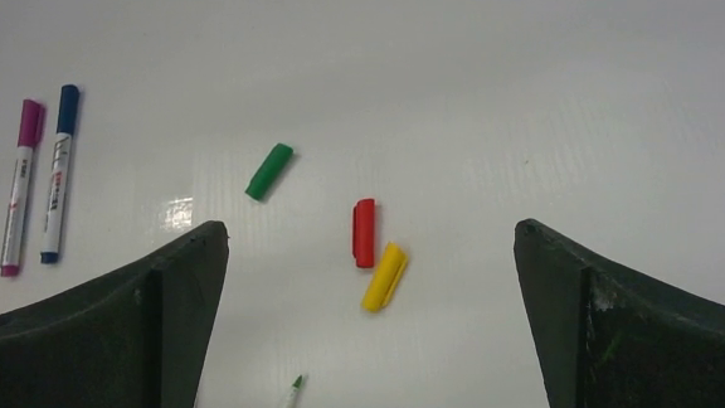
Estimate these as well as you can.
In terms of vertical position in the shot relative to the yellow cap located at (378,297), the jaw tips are further up.
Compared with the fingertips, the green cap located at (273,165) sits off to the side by 6.5 cm left.
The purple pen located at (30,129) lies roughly 36.2 cm from the fingertips.
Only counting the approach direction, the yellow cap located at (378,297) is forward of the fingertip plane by 4.6 cm.
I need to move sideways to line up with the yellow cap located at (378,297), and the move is 0.4 cm right.
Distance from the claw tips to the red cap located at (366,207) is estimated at 15.7 cm.
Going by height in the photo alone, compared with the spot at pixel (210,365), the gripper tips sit higher.
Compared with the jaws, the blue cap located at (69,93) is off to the left.
